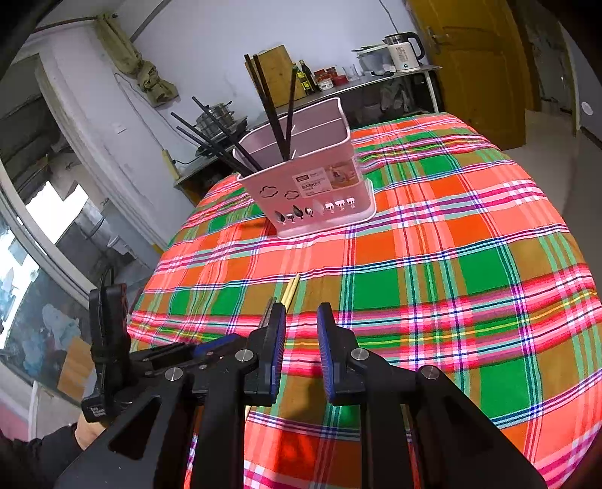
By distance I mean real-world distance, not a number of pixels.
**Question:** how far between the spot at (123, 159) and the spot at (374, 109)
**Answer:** Looks like 165.8 cm.

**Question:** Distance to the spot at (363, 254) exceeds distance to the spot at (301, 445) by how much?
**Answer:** Estimated 10.8 cm.

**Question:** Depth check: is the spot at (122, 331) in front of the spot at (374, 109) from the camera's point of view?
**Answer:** Yes

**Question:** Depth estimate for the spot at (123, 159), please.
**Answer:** 102.1 cm.

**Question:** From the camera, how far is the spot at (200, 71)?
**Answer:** It's 122.8 cm away.

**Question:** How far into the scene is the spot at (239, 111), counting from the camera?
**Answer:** I'd say 148.9 cm.

